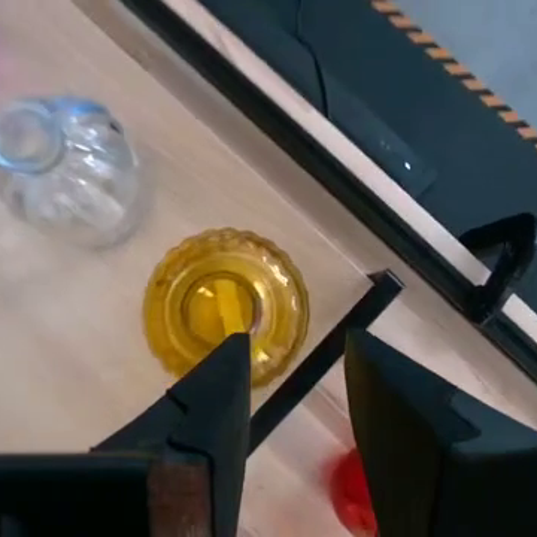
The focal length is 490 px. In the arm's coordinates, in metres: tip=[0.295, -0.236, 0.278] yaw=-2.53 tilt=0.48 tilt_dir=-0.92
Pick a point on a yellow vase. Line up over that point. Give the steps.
Yellow vase: at (221, 305)
Spot straight below the gripper: (286, 344)
Error right in the picture ≈ -0.022 m
Error up in the picture ≈ 0.013 m
Picture right, in the arm's axes = (cos(yaw), sin(yaw)) = (cos(-2.53), sin(-2.53)) = (-0.819, -0.574)
Picture up, in the arm's axes = (-sin(yaw), cos(yaw)) = (0.574, -0.819)
Move = error right × picture right + error up × picture up = -0.022 × (-0.819, -0.574) + 0.013 × (0.574, -0.819) = (0.025, 0.002) m
New position = tip + move = (0.295, -0.236) + (0.025, 0.002) = (0.320, -0.234) m
Length of the move = √(0.025² + 0.002²) = 0.025 m
Lined up to begin with (within 0.02 m)? 0.025 ≥ 0.02, so no
